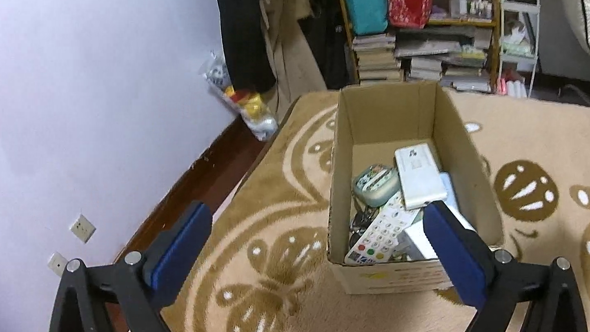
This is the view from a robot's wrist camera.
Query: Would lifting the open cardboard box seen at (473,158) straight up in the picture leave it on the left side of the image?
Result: no
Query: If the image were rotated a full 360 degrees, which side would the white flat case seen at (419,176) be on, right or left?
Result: right
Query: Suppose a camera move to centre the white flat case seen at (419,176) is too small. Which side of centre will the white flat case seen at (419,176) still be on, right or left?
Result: right
